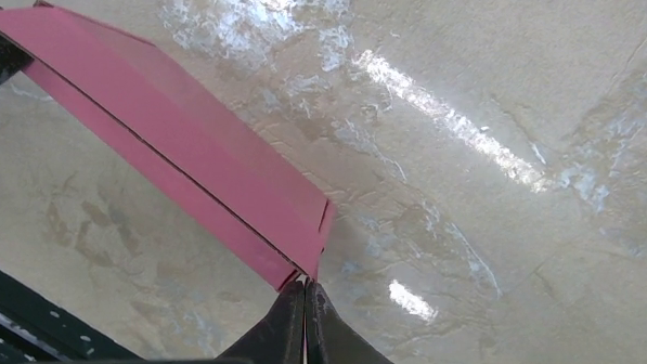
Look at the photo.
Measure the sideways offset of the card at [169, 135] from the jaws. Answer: That's 4.3 centimetres to the left.
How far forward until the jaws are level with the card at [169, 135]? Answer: I'd say 3.0 centimetres.
